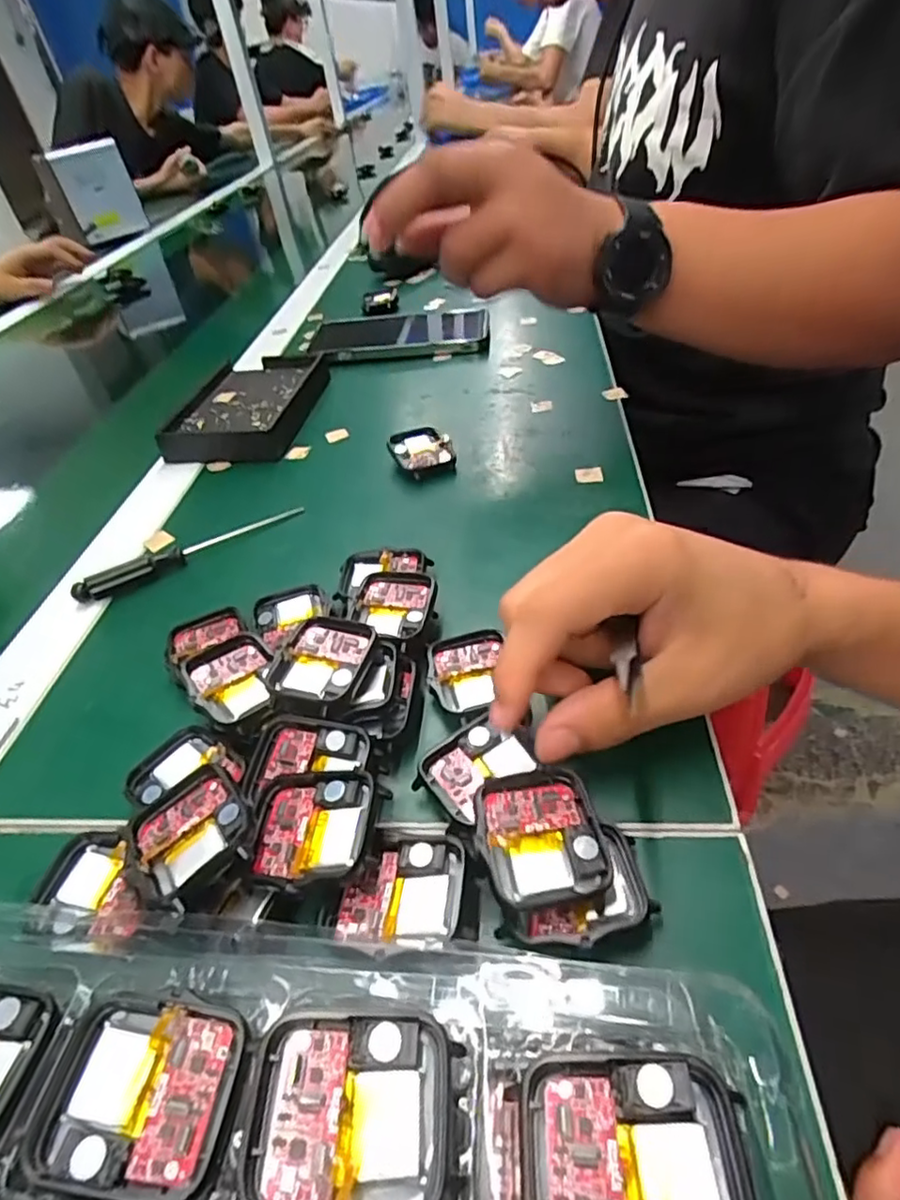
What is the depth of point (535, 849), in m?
0.193
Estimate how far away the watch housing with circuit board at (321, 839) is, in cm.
20.1
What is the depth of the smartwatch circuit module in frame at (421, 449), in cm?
41.6
